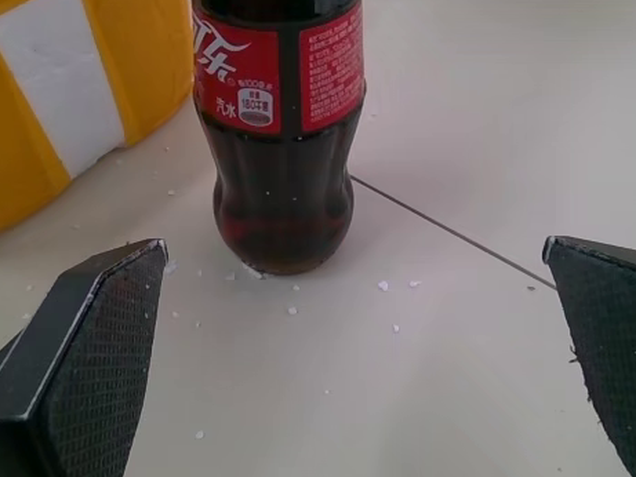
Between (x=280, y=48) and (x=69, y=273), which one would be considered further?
(x=280, y=48)

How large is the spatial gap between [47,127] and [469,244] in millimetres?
184

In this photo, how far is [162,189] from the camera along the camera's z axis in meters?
0.255

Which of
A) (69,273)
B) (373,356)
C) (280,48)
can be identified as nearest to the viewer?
(69,273)

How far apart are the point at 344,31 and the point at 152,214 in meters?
0.132

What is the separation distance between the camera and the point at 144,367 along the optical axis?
0.283ft

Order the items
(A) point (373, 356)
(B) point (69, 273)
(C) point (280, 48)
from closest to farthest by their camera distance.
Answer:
(B) point (69, 273) → (C) point (280, 48) → (A) point (373, 356)

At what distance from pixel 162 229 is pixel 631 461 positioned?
0.200 m

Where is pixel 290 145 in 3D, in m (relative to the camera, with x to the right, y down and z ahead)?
(-0.009, -0.030, 0.173)

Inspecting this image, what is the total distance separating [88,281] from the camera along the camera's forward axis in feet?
0.239

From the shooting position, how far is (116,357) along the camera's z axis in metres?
0.074

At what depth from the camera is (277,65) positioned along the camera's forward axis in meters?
0.152

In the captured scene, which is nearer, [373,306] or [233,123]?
[233,123]

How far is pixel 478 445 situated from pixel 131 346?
0.139 meters

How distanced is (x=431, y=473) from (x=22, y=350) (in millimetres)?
150

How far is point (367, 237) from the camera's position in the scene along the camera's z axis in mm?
239

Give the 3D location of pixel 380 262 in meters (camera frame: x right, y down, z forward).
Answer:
(0.026, 0.010, 0.231)

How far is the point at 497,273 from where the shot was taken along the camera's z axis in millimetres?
228

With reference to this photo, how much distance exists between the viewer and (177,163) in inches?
10.47

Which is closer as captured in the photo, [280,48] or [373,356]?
[280,48]

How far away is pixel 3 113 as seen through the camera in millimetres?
196

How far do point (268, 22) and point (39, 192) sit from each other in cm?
14.7

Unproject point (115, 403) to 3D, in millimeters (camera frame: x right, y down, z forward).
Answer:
(-28, 23, 73)
